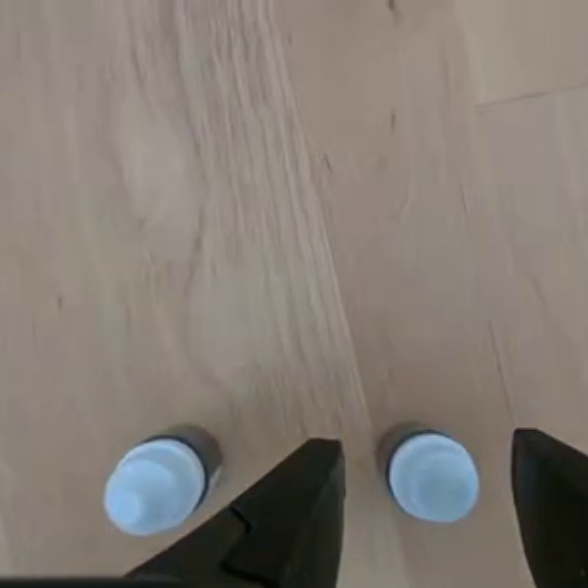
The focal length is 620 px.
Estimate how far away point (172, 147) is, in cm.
15.0
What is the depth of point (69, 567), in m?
0.14
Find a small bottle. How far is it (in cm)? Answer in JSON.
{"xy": [165, 476], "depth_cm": 11.2}
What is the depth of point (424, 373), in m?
0.15
